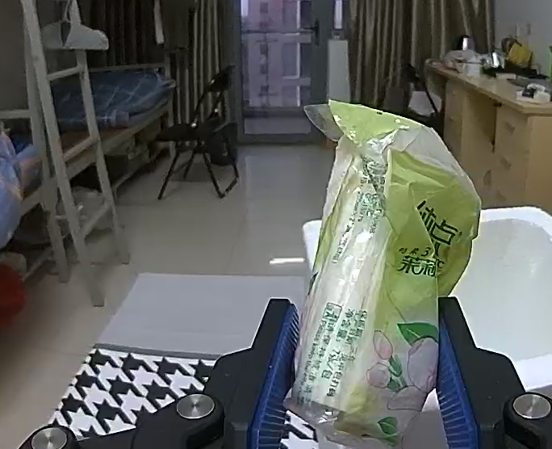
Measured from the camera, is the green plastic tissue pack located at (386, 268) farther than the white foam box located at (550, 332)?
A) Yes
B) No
B) No
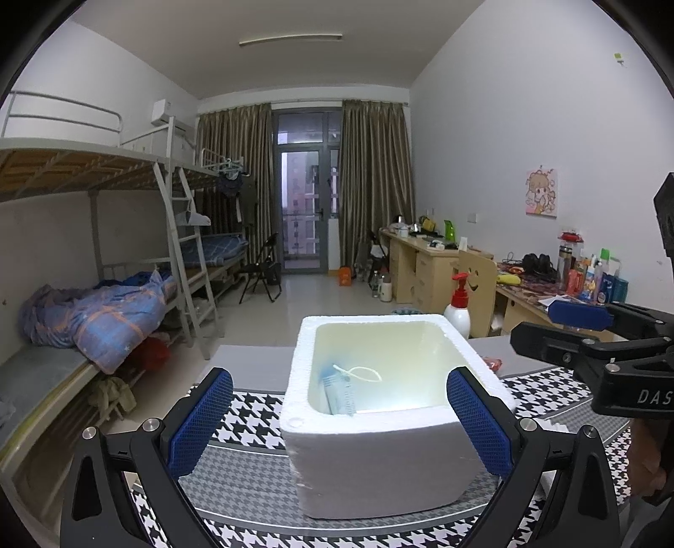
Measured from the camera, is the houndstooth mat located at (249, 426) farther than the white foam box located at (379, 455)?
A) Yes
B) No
A) Yes
